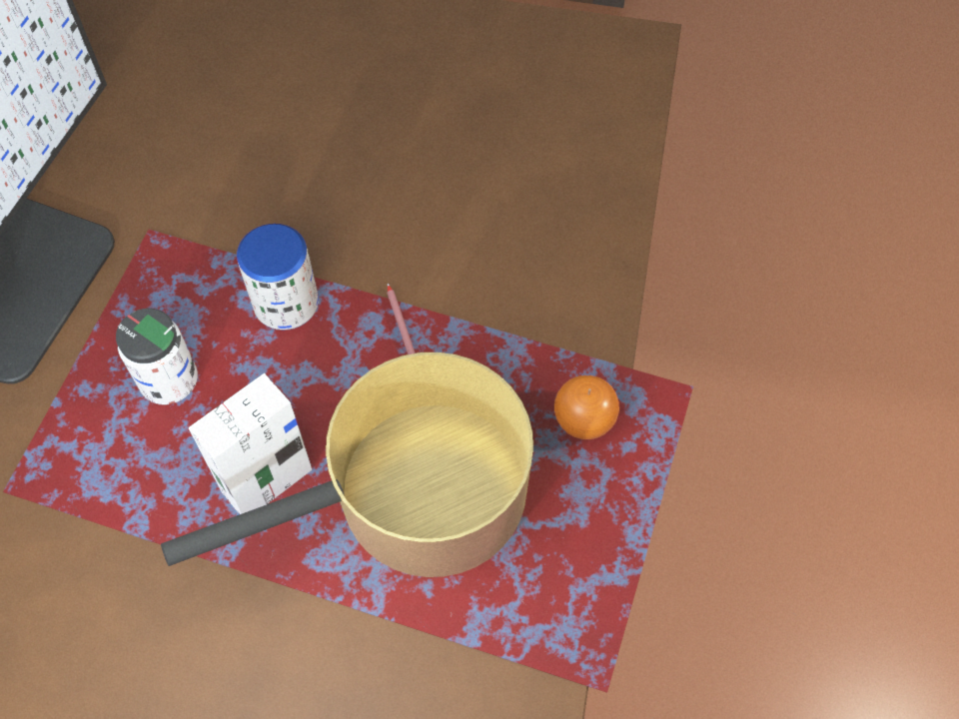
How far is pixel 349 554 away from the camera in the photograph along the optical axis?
123.4 centimetres

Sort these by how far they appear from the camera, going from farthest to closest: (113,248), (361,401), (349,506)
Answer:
(113,248), (361,401), (349,506)

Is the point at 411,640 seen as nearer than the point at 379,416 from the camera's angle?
Yes

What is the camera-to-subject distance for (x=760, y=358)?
6.954 feet

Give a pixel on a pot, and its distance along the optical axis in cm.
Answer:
[412,468], 127.4 cm

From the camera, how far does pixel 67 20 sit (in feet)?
4.299

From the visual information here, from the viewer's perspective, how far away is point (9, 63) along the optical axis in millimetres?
1242

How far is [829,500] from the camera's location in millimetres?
1994

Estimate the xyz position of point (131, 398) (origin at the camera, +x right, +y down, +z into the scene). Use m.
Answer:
(-0.380, 0.043, 1.318)

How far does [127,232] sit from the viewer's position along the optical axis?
56.01 inches

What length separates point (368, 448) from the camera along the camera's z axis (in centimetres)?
128.5

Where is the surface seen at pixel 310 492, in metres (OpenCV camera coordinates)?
(-0.160, 0.126, 1.139)

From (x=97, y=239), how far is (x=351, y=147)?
320mm

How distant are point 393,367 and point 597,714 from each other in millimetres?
855

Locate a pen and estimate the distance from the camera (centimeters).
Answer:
(400, 321), 135.4 centimeters

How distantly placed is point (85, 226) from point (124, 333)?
24.4 cm

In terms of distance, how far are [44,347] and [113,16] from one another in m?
0.498

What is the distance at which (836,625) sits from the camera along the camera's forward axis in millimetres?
1896

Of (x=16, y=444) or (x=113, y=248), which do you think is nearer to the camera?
(x=16, y=444)
